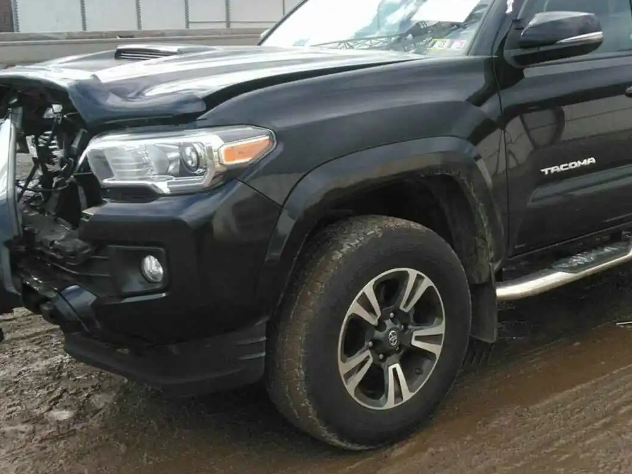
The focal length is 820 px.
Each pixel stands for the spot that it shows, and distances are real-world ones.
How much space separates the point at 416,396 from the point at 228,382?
2.58 ft

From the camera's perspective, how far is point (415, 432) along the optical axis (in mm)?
3371

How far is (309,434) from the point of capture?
125 inches

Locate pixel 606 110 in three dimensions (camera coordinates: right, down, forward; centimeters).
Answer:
(138, -60, 378)

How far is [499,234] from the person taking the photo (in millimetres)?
3434

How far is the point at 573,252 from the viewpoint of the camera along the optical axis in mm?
4119

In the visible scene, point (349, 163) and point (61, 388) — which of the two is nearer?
point (349, 163)

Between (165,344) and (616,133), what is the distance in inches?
92.2

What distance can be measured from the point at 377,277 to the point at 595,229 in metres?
1.45

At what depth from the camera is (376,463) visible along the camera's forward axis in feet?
10.4

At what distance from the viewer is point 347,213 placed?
320 cm

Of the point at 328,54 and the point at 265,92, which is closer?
the point at 265,92

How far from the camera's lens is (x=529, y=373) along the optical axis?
3.89 metres

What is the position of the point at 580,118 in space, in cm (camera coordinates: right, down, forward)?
(121, -54, 366)

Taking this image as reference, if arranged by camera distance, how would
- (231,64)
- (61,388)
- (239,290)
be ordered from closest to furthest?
1. (239,290)
2. (231,64)
3. (61,388)

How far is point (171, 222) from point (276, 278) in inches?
16.3

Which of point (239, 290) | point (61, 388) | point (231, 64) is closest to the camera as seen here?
point (239, 290)

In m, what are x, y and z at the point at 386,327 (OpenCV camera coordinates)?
(0.27, 0.34, 3.14)

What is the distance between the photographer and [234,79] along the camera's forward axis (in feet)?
9.66

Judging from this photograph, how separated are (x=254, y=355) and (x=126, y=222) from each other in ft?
2.04

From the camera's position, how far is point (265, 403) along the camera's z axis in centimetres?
373

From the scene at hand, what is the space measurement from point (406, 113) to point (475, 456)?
4.45 ft
